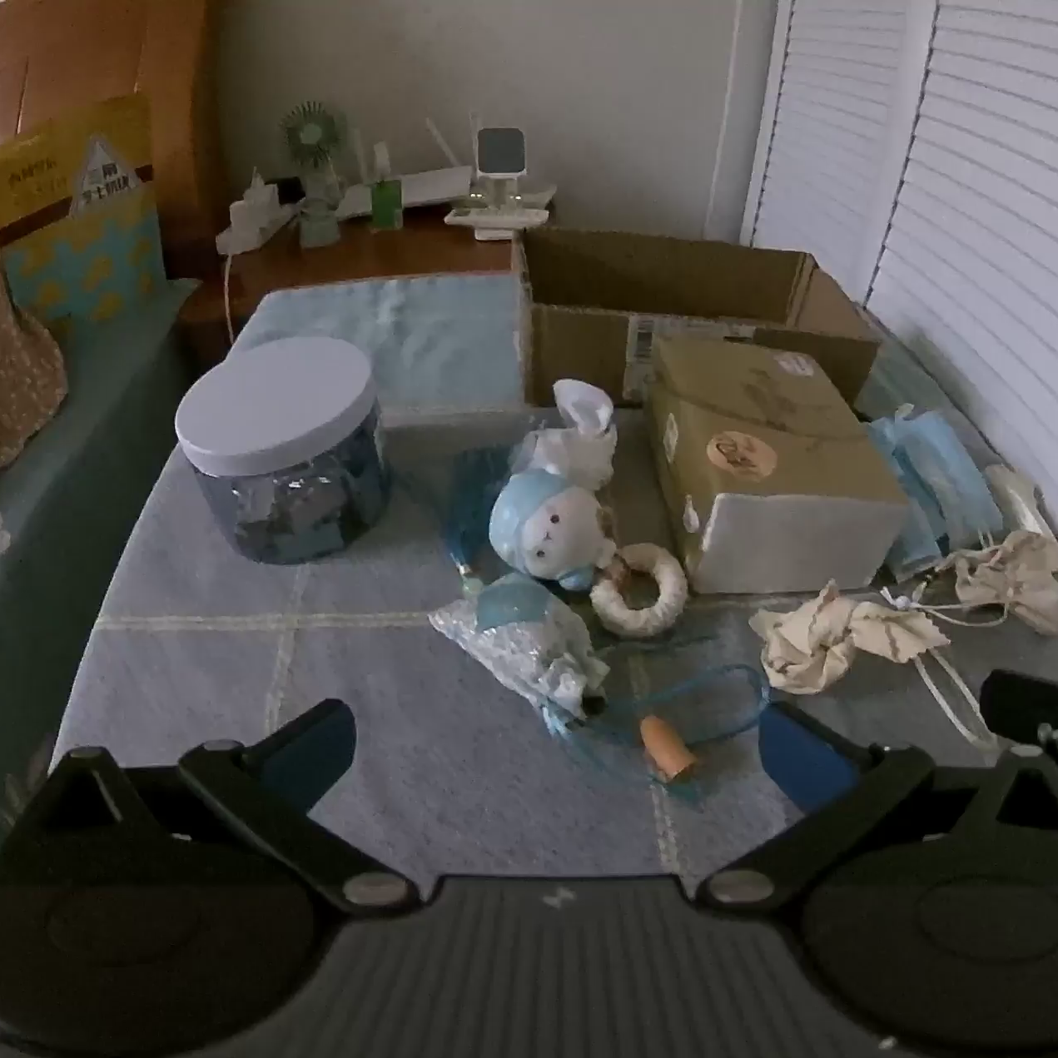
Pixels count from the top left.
Choose which is longer in real life, the white-lidded jar or the pale blue plush doll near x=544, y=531. the white-lidded jar
Compared to the white-lidded jar, does the pale blue plush doll lie to the left or the right in this wrist-camera image? right
